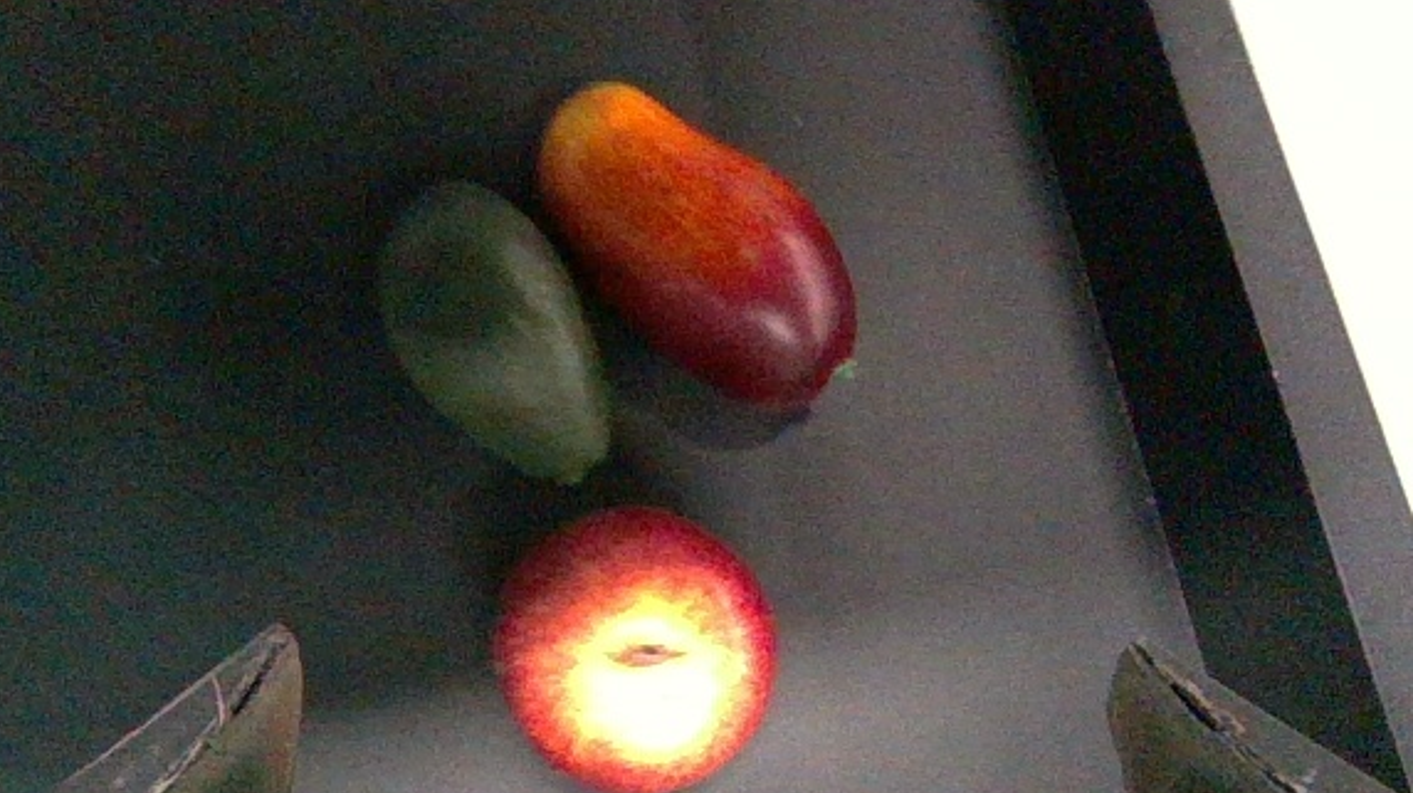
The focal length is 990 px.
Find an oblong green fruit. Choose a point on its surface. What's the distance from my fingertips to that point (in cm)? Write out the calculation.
Where the fingertips would meet: at (700, 670), depth ≈ 10.0 cm
Oblong green fruit: at (492, 329), depth ≈ 29.4 cm
Ahead = object depth - fingertip depth = 29.4 - 10.0 = 19.4 cm
Right of the fingertips ≈ -4.7 cm
Down from the fingertips ≈ -5.8 cm
Distance = √(ahead² + right² + down²) = √(19.4² + (-4.7)² + (-5.8)²) = 20.8 cm
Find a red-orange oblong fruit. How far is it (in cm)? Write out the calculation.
Position in the image: (697, 243)
Opposite edges: (554, 116), (839, 372)
Apparent span = √((839 - 554)² + (372 - 116)²) = 383 px
Real span ≈ 12.6 cm
Distance from the camera = focal length · real span / apparent span = 990 · 12.6 / 383 = 32.6 cm
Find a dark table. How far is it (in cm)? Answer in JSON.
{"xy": [132, 216], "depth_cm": 33.6}
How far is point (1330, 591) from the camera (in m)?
0.272
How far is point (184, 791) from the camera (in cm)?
7.6
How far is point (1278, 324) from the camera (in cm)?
27.3
